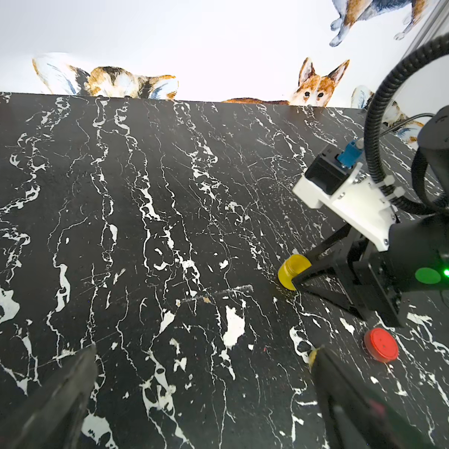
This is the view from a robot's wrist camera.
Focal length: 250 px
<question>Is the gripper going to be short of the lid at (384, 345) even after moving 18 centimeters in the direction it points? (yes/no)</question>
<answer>no</answer>
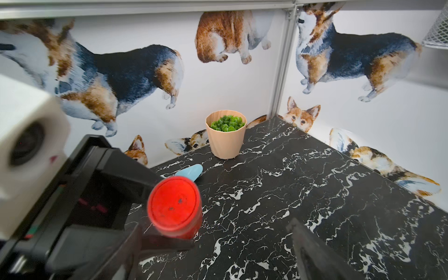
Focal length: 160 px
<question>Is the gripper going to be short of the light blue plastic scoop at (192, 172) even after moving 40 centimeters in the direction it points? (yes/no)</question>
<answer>no</answer>
